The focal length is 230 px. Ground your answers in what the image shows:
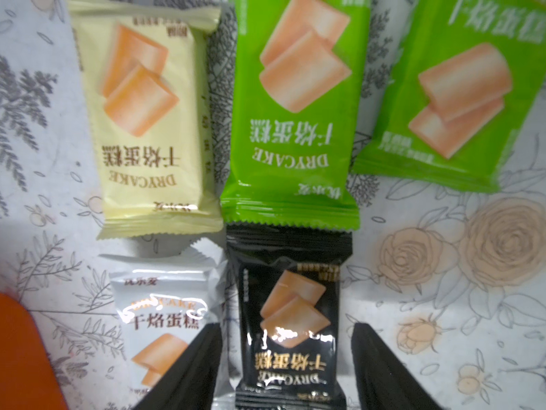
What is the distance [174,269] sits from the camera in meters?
0.10

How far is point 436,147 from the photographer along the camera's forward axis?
0.251 ft

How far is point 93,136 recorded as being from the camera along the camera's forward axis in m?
0.09

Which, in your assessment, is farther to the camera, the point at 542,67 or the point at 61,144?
the point at 61,144

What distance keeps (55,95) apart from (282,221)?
111 mm

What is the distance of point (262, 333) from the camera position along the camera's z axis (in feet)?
0.33

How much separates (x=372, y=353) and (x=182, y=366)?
0.06m

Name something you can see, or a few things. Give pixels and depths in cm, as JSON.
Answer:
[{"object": "black packet", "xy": [288, 294], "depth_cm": 9.6}]

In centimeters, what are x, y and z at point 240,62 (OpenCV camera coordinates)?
(-1.0, -4.4, 7.7)

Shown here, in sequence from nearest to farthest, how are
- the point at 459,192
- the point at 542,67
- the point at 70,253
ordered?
the point at 542,67, the point at 459,192, the point at 70,253

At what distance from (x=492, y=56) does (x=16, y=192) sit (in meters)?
0.20

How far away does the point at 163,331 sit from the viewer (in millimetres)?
107

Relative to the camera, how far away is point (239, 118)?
0.266 feet

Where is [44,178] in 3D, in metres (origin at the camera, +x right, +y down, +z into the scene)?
(-0.108, -0.012, 0.115)

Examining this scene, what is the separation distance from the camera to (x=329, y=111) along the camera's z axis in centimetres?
7.6

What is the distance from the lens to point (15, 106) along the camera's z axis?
0.357 ft

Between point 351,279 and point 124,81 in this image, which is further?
point 351,279

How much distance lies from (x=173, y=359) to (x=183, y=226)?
0.06 m
